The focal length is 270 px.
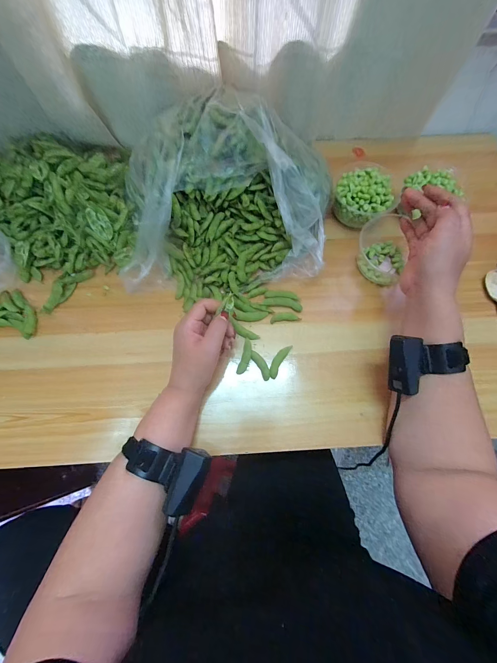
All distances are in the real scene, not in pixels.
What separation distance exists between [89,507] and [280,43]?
27.16 inches

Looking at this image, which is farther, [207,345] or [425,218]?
[425,218]

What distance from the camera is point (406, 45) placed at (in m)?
0.43

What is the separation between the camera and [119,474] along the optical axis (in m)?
0.29

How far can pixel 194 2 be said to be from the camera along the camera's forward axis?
1.164ft

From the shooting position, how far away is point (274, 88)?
0.47 metres

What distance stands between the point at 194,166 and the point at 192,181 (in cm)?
2.8

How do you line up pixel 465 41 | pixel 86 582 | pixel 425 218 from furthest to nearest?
1. pixel 465 41
2. pixel 425 218
3. pixel 86 582

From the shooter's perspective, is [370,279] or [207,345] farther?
[370,279]

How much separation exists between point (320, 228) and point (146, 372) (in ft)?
1.18

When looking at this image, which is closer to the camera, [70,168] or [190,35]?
[190,35]

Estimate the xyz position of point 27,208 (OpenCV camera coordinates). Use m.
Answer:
(-0.371, -0.206, 0.447)

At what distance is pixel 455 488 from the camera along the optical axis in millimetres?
286

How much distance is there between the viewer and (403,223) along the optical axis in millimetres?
407

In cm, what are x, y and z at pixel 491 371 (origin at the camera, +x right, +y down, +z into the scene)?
(40.3, 6.7, 44.3)

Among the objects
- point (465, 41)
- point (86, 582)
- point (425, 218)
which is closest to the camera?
point (86, 582)

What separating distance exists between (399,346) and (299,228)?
0.733 ft

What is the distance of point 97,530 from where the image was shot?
264 millimetres

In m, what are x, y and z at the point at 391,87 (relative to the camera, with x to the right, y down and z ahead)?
(0.260, -0.443, 0.484)

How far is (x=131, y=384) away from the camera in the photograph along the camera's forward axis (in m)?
0.41

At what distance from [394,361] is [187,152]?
439mm

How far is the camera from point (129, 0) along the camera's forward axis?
0.38 metres

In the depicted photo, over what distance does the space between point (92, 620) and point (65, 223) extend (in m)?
0.51
